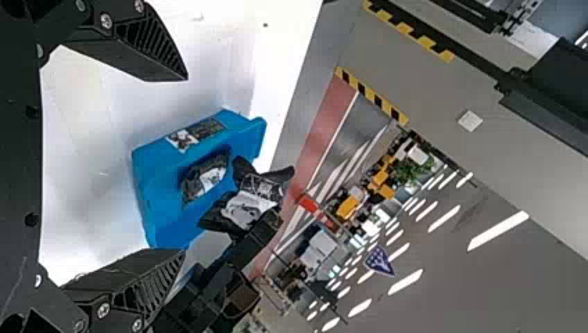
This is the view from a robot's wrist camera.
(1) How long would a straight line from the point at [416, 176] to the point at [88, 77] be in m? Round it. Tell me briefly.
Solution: About 10.4 m.
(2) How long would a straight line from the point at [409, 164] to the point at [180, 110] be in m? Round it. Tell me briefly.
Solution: About 10.2 m.
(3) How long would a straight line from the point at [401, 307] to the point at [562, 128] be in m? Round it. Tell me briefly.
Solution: About 5.2 m.
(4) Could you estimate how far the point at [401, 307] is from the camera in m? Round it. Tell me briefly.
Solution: Somewhere near 5.6 m.
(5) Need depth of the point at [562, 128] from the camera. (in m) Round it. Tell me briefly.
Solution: Roughly 1.3 m.
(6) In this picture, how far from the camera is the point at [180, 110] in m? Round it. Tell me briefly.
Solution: Depth: 0.5 m.
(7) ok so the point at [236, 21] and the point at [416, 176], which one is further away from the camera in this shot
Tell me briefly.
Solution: The point at [416, 176] is further away.
